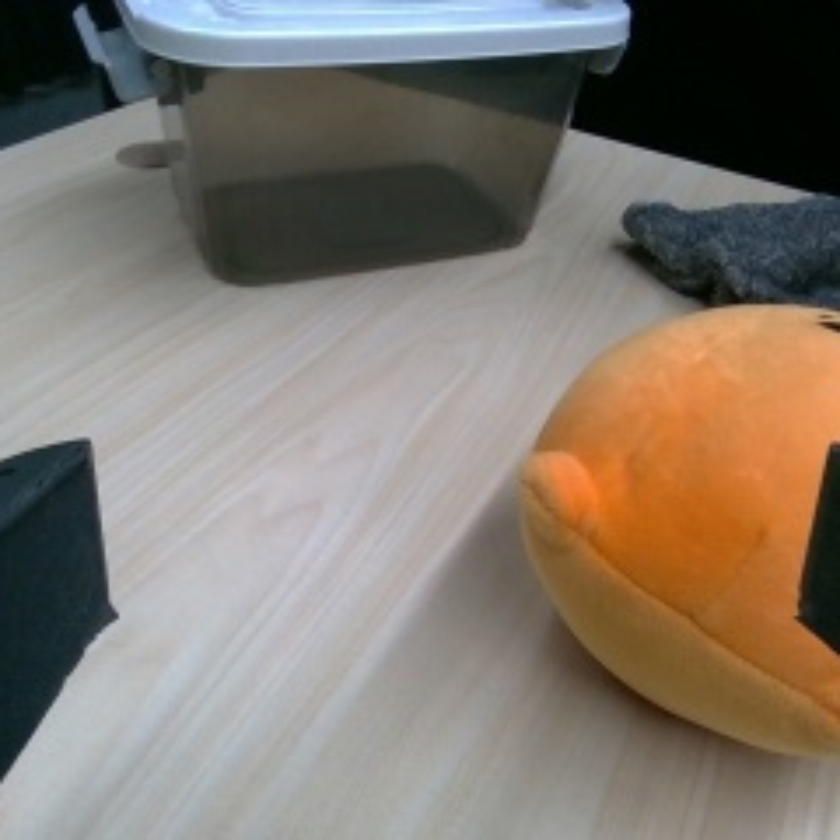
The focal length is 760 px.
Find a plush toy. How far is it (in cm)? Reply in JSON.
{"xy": [747, 509], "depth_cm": 17.7}
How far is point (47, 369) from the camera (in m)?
0.339
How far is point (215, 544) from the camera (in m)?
0.270
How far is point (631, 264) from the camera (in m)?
0.446
